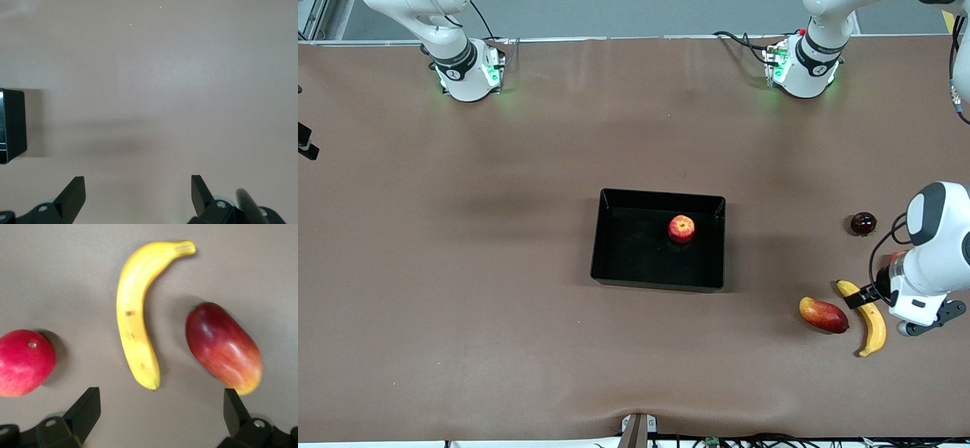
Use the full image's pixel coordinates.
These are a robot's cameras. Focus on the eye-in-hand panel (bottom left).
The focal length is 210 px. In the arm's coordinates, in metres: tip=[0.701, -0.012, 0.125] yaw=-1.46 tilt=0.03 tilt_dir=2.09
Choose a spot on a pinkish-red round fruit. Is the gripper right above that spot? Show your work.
Pinkish-red round fruit: pixel (24, 362)
Where the gripper would land: (170, 356)
Error right in the picture ≈ -0.161 m
Error up in the picture ≈ 0.010 m, ignoring height (the point only appears below the landing spot because of the viewpoint)
Picture right, in the arm's axes = (cos(yaw), sin(yaw)) = (cos(-1.46), sin(-1.46)) = (0.111, -0.994)
Picture up, in the arm's axes = (-sin(yaw), cos(yaw)) = (0.994, 0.111)
Move = error right × picture right + error up × picture up = -0.161 × (0.111, -0.994) + 0.010 × (0.994, 0.111) = (-0.008, 0.161) m
New position = tip + move = (0.701, -0.012) + (-0.008, 0.161) = (0.693, 0.149) m
Length of the move = √((-0.008)² + 0.161²) = 0.161 m
Lined up (within 0.02 m)? 0.161 ≥ 0.02, so no
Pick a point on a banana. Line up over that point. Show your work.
Banana: pixel (136, 312)
Where the gripper would land: (170, 356)
Error right in the picture ≈ -0.036 m
Error up in the picture ≈ 0.062 m
Picture right, in the arm's axes = (cos(yaw), sin(yaw)) = (cos(-1.46), sin(-1.46)) = (0.111, -0.994)
Picture up, in the arm's axes = (-sin(yaw), cos(yaw)) = (0.994, 0.111)
Move = error right × picture right + error up × picture up = -0.036 × (0.111, -0.994) + 0.062 × (0.994, 0.111) = (0.058, 0.043) m
New position = tip + move = (0.701, -0.012) + (0.058, 0.043) = (0.759, 0.031) m
Length of the move = √(0.058² + 0.043²) = 0.072 m
Lined up already (within 0.02 m)? 0.072 ≥ 0.02, so no
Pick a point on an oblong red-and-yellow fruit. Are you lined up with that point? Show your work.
Oblong red-and-yellow fruit: pixel (223, 346)
Where the gripper would land: (170, 356)
Error right in the picture ≈ 0.061 m
Error up in the picture ≈ 0.026 m
Picture right, in the arm's axes = (cos(yaw), sin(yaw)) = (cos(-1.46), sin(-1.46)) = (0.111, -0.994)
Picture up, in the arm's axes = (-sin(yaw), cos(yaw)) = (0.994, 0.111)
Move = error right × picture right + error up × picture up = 0.061 × (0.111, -0.994) + 0.026 × (0.994, 0.111) = (0.033, -0.058) m
New position = tip + move = (0.701, -0.012) + (0.033, -0.058) = (0.734, -0.070) m
Length of the move = √(0.033² + (-0.058)²) = 0.067 m
Lined up (within 0.02 m)? 0.067 ≥ 0.02, so no
